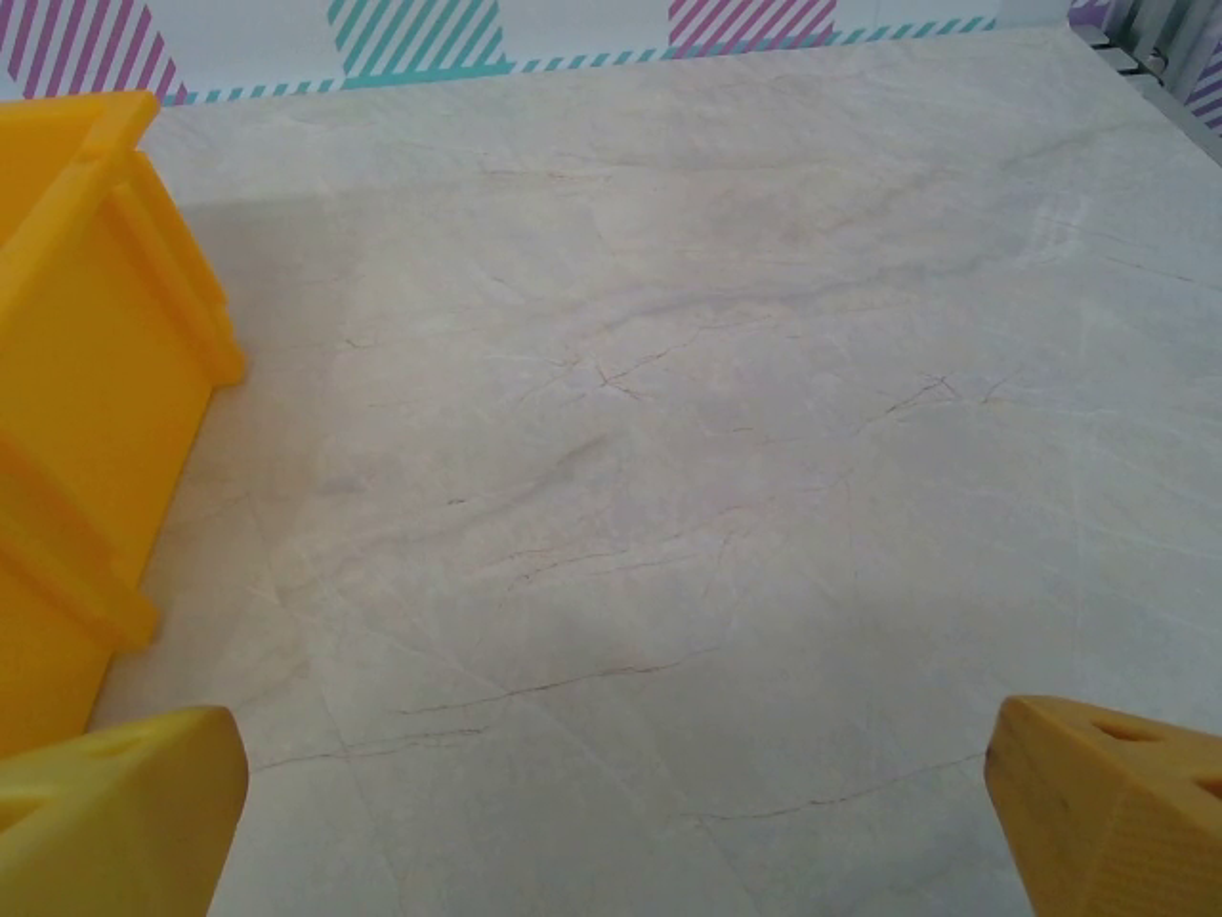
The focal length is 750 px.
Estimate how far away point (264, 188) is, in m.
0.316
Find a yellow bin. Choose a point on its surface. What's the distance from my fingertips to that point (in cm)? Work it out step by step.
Where the fingertips would meet: pixel (614, 744), depth ≈ 9.3 cm
Yellow bin: pixel (117, 335), depth ≈ 18.0 cm
Forward = object depth − fingertip depth = 18.0 − 9.3 = 8.7 cm
Right of the fingertips ≈ -11.9 cm
Down from the fingertips ≈ -6.6 cm
Distance = √(forward² + right² + down²) = √(8.7² + (-11.9)² + (-6.6)²) = 16.2 cm
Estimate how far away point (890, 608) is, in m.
0.176
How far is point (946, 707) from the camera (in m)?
0.160
